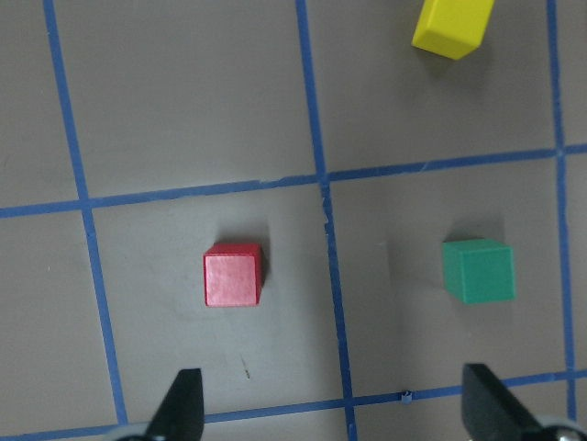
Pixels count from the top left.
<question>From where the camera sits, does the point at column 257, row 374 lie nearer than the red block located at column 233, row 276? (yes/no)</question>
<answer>No</answer>
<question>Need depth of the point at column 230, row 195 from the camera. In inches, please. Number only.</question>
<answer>15.9</answer>
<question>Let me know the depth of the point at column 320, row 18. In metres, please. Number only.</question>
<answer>0.384</answer>
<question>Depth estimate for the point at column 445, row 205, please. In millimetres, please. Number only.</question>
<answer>410</answer>
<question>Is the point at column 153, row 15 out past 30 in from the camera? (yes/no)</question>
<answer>No</answer>
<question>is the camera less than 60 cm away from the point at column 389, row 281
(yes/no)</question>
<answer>Yes</answer>
